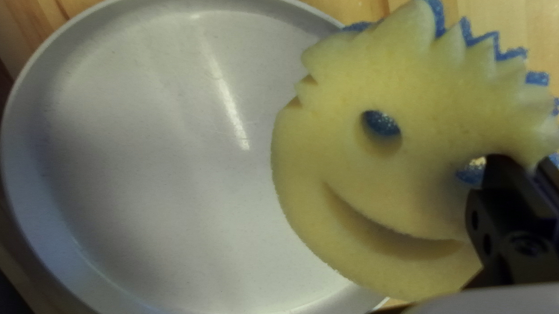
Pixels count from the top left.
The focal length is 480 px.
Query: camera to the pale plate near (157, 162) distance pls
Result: Approx. 29.7 cm.
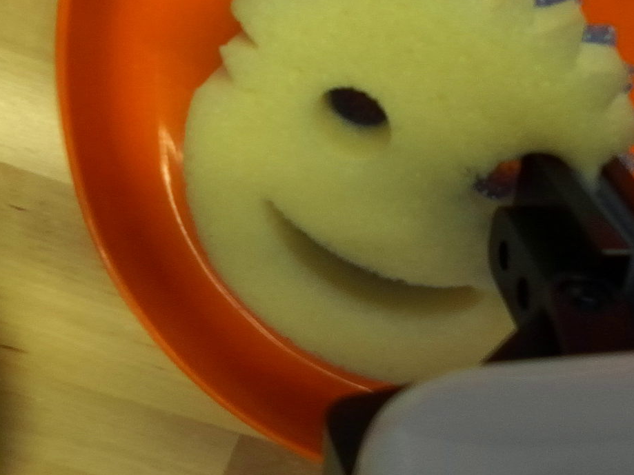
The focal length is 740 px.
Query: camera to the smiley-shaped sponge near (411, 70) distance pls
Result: Approx. 14.3 cm.
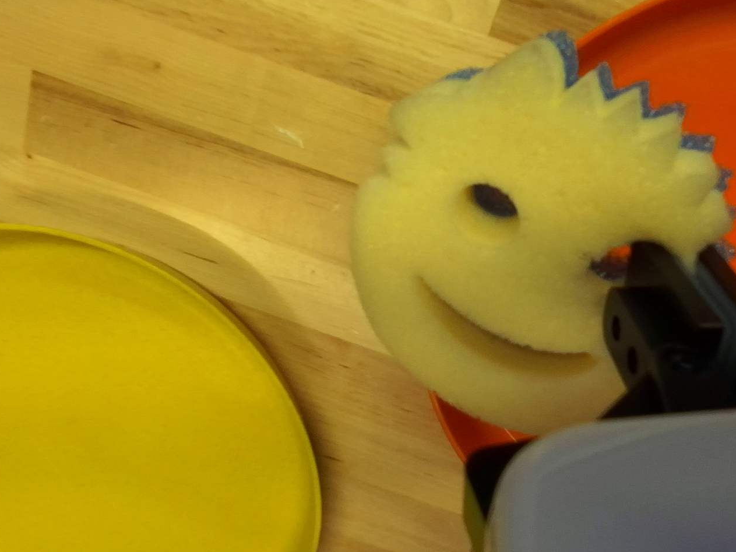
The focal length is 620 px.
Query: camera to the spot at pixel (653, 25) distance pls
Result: Approx. 21.0 cm.
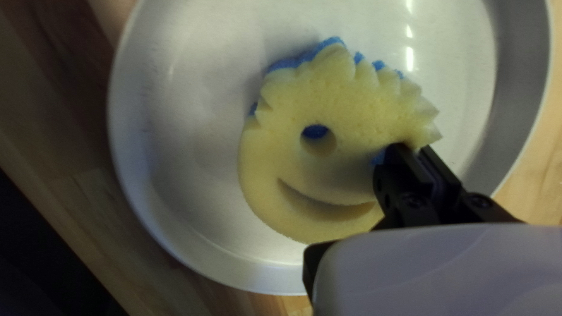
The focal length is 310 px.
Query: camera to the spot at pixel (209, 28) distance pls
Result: Approx. 15.1 cm.
